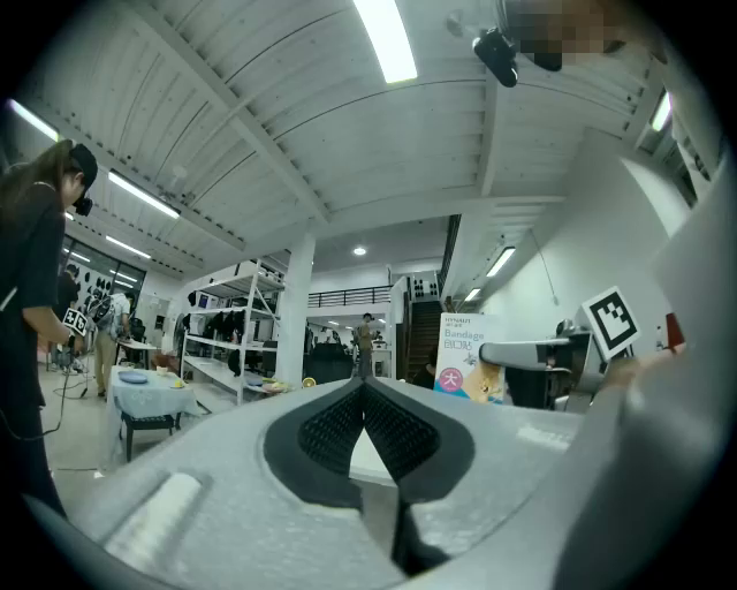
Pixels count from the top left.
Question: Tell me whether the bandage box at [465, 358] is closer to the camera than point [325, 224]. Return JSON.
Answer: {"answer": true}

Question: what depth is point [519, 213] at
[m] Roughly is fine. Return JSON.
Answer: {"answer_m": 2.0}

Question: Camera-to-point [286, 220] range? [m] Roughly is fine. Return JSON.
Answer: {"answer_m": 2.5}

